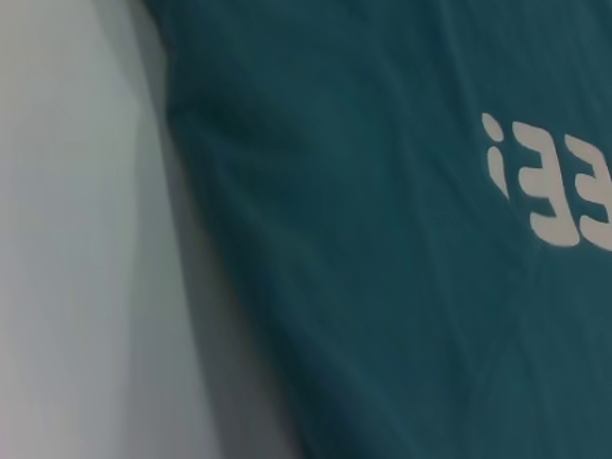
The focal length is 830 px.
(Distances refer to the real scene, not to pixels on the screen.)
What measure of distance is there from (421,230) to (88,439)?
0.462 ft

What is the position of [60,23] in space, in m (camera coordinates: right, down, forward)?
(-0.067, -0.056, 0.224)

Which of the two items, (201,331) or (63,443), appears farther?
(201,331)

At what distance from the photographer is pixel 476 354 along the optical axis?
0.930 ft

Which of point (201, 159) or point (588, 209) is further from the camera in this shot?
point (588, 209)

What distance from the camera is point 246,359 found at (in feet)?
0.74

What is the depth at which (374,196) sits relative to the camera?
0.27m

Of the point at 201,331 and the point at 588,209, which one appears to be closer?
the point at 201,331

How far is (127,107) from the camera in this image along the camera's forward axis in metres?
0.23

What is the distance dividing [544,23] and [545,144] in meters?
0.08

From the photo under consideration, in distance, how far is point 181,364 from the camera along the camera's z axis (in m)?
0.21

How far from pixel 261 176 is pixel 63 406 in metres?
0.09

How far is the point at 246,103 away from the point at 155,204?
46 mm

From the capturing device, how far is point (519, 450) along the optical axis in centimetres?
28.2

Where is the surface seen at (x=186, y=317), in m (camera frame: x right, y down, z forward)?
(-0.031, 0.023, 0.217)

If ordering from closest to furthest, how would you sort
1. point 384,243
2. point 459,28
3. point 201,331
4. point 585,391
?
1. point 201,331
2. point 384,243
3. point 585,391
4. point 459,28

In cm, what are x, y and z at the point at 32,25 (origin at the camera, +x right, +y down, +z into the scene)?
(-7.3, -5.4, 21.7)

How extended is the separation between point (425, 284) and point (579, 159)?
0.15 metres

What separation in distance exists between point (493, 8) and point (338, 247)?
0.633 ft

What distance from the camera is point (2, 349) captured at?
181mm

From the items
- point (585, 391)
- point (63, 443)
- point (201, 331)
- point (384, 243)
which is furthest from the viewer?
point (585, 391)

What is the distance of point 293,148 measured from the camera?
251mm

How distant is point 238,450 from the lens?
212mm
